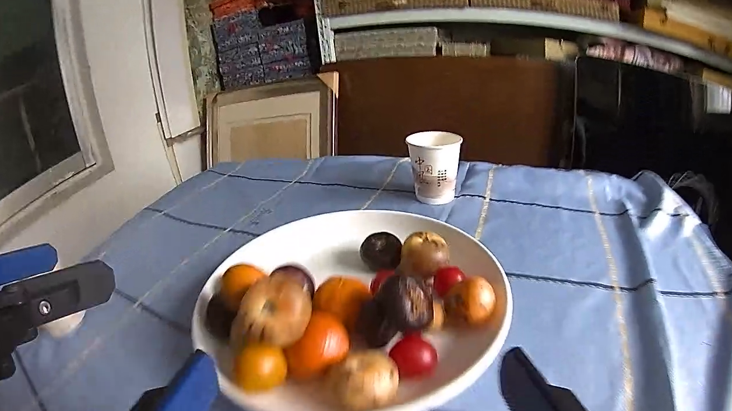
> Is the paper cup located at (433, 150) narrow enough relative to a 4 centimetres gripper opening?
No
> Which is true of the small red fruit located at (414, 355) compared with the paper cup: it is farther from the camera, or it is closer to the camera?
Closer
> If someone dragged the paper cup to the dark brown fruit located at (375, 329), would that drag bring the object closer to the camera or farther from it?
Closer
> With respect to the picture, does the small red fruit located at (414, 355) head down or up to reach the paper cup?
Up
